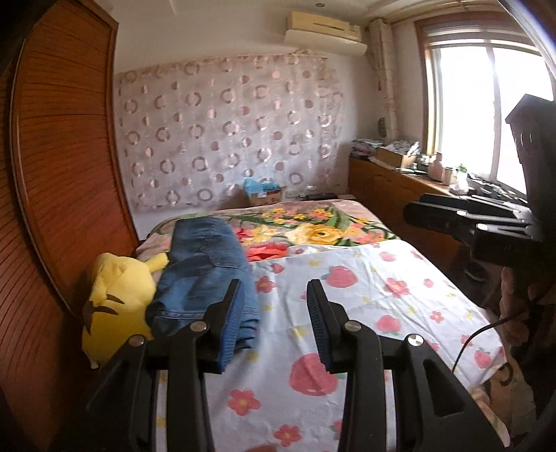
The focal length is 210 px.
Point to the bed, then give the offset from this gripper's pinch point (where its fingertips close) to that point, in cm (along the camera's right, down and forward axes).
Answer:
(400, 278), offset (30.0, 8.0, 31.5)

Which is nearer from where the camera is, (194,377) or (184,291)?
(194,377)

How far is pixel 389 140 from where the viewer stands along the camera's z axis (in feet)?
6.163

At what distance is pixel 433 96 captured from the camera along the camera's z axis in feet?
4.303

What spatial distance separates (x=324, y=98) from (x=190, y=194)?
65.36 inches

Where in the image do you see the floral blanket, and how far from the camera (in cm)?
(320, 229), 124.8 cm

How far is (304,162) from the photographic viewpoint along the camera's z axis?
2.116m

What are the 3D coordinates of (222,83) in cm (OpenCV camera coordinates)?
(-49.5, -135.4, 157.7)

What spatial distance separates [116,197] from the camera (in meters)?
0.902

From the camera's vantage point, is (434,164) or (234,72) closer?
(434,164)

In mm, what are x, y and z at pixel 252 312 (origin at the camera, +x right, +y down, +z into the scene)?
(-37, 128, 320)

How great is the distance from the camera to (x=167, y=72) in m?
1.372

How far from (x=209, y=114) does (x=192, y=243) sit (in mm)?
1742

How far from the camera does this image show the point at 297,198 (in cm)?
224.2

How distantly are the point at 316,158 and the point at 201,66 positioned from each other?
4.925 feet

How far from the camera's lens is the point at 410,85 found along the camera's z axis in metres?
1.441

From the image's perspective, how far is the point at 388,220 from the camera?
1822 mm

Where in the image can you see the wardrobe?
(63, 167)

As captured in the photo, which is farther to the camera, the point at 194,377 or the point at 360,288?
the point at 360,288

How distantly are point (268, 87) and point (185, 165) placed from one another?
1085mm
